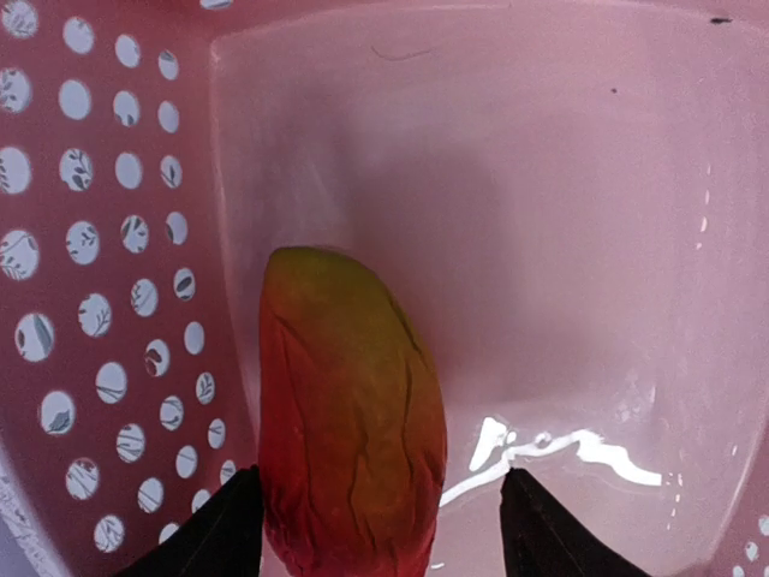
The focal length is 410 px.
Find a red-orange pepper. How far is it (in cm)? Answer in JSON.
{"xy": [350, 421], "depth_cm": 8.2}
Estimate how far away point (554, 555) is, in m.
0.060
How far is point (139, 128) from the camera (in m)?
0.083
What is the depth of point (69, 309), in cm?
6.4
